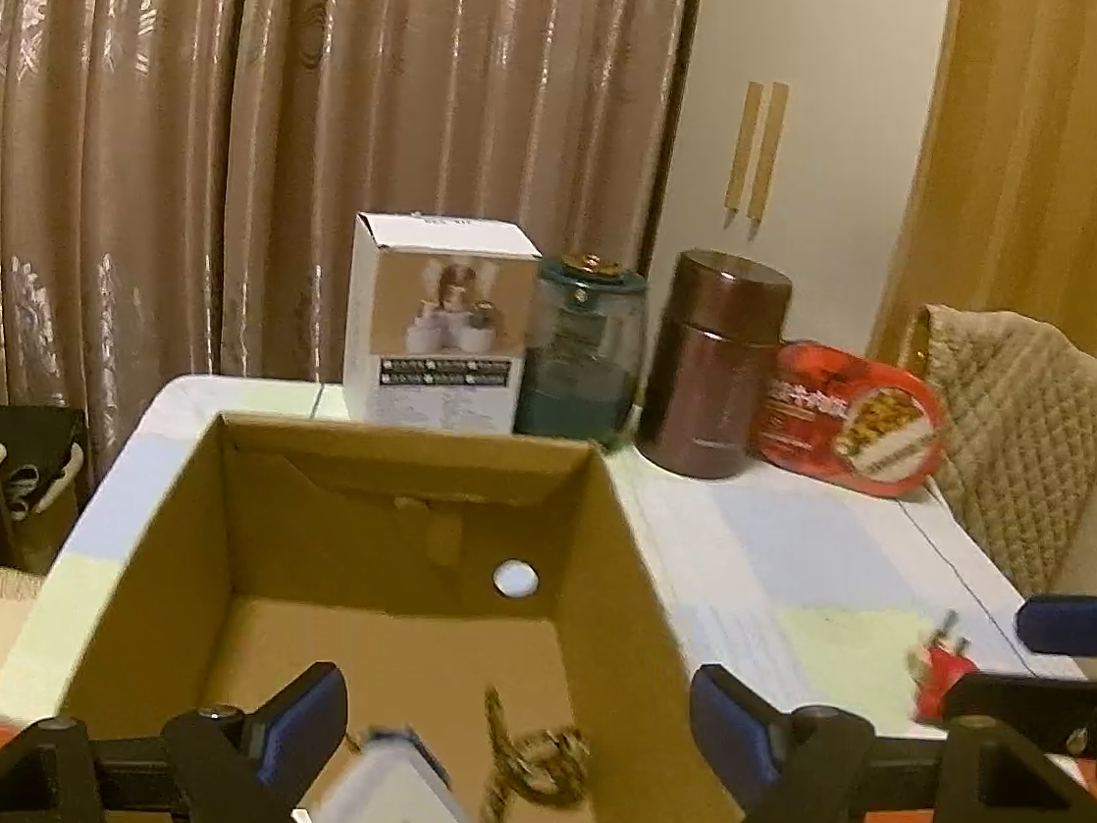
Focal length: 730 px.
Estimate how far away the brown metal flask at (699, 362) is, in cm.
67.5
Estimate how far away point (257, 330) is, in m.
1.40
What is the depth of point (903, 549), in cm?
61.6
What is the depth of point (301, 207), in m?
1.34
